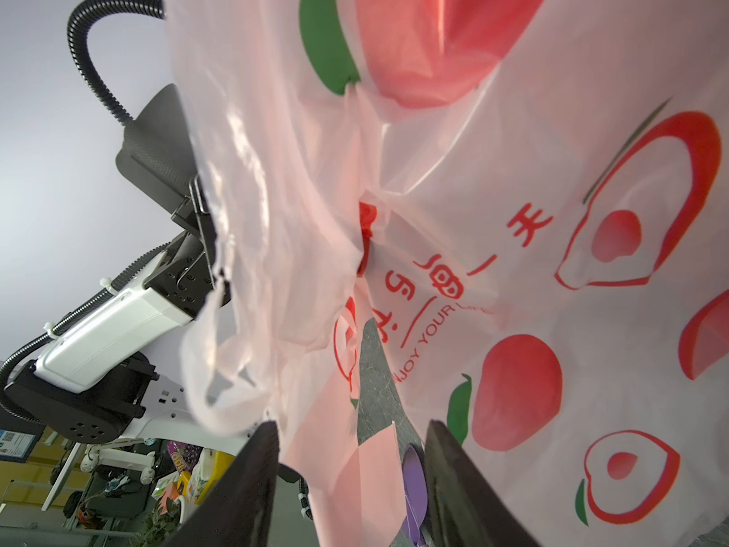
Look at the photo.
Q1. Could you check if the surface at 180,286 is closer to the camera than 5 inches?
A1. no

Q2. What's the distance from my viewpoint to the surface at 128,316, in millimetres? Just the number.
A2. 290

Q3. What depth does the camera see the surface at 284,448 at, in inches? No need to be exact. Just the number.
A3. 5

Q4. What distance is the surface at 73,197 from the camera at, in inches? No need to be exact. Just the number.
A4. 21

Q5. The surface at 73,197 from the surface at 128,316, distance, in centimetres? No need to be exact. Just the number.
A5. 44

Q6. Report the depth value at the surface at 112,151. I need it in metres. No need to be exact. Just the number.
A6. 0.54

